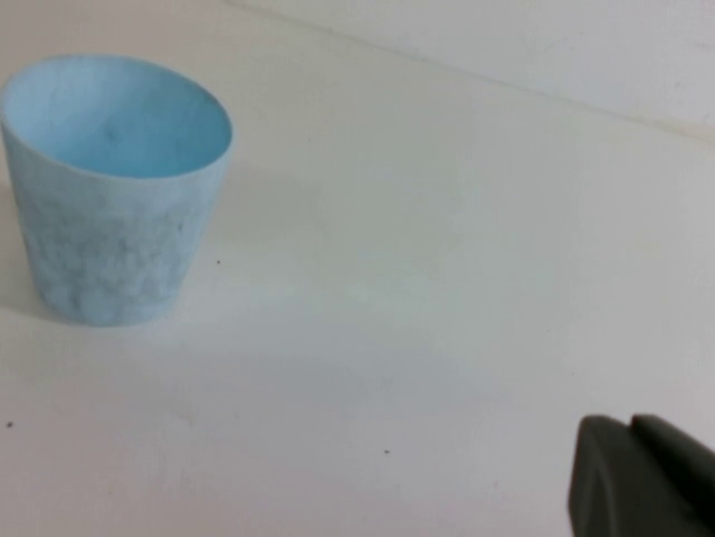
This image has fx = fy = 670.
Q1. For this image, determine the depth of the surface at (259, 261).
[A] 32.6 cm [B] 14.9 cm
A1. A

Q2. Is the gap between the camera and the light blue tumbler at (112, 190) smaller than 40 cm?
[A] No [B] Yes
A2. B

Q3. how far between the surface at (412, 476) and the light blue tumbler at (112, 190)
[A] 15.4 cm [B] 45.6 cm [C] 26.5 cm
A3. A

